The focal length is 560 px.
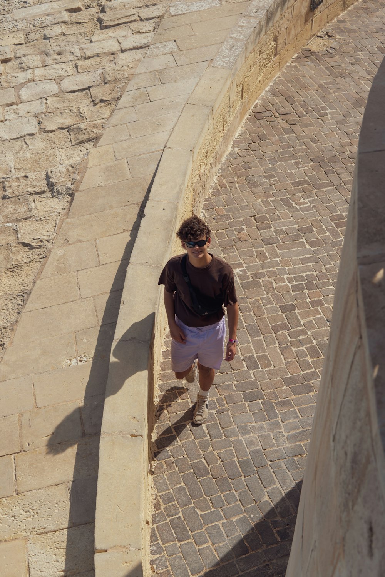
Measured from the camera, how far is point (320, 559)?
2277 mm

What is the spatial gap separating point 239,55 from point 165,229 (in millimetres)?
3630

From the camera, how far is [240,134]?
8.09 metres

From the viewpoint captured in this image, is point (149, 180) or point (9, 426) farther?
point (149, 180)

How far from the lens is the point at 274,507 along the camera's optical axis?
441 centimetres

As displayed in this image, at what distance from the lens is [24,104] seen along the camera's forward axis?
8.12 m

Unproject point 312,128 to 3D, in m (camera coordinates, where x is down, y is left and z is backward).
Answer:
(-2.31, -1.73, -8.05)

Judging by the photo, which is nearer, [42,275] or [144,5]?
[42,275]

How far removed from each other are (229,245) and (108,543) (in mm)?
3733

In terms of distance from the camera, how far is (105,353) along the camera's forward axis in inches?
192

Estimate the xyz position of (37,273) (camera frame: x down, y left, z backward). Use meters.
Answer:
(-0.15, 1.61, -5.79)

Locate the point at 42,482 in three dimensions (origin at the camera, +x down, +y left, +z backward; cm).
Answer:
(145, 112, -414)

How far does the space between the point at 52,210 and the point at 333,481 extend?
5174 millimetres

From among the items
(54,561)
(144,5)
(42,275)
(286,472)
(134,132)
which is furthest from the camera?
(144,5)

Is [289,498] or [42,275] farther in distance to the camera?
[42,275]

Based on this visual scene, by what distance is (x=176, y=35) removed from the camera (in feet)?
28.0

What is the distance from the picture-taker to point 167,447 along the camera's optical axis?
4.79 metres

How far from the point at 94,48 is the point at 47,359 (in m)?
5.99

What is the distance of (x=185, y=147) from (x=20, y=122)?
2.97m

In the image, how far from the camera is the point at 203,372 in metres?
4.70

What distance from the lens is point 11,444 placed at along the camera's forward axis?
14.3 feet

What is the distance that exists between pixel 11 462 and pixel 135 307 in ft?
5.07

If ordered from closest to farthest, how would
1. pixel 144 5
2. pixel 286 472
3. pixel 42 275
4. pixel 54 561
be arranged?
pixel 54 561 < pixel 286 472 < pixel 42 275 < pixel 144 5
